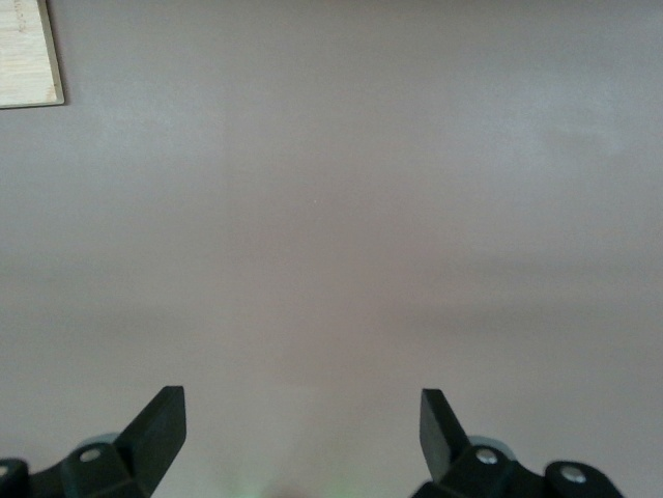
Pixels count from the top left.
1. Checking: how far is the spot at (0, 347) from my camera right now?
approx. 627 millimeters
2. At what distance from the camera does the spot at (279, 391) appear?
approx. 652 millimeters
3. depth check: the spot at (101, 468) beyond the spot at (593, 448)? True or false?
false
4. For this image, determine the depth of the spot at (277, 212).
approx. 593 millimeters
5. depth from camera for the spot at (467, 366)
approx. 649 millimeters
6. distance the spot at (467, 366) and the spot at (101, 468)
approx. 629 millimeters
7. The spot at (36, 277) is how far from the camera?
approx. 606 millimeters
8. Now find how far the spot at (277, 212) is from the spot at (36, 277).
approx. 383 millimeters
